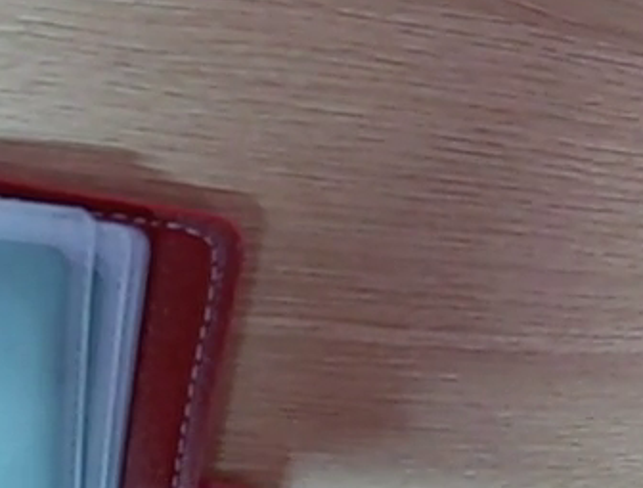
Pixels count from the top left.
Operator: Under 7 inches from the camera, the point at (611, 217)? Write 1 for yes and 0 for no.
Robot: 1
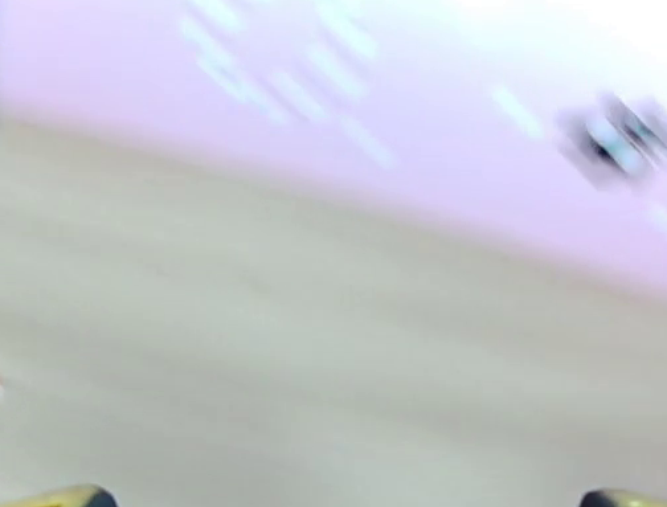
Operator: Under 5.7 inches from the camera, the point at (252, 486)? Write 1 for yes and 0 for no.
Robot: 0
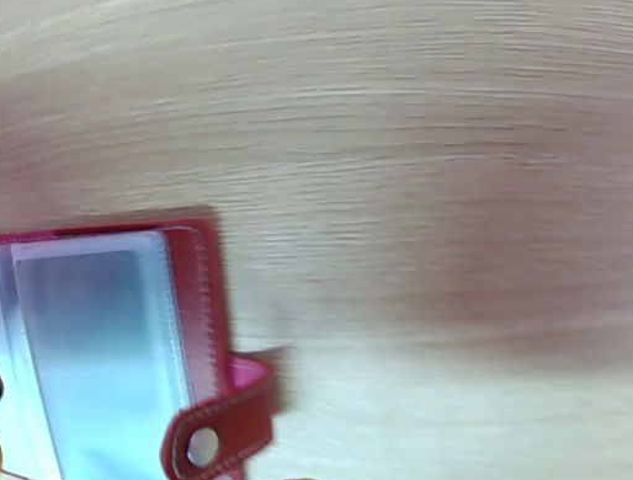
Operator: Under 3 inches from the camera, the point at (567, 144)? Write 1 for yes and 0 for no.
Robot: 0
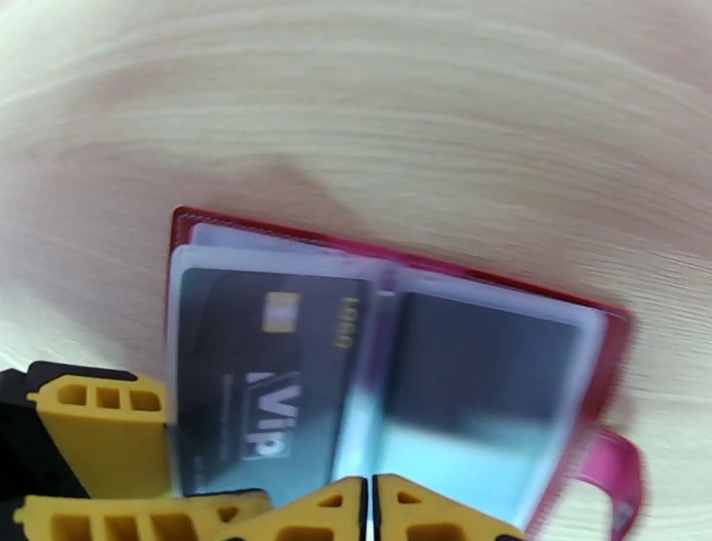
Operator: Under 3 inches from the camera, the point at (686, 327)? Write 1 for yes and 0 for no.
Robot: 0
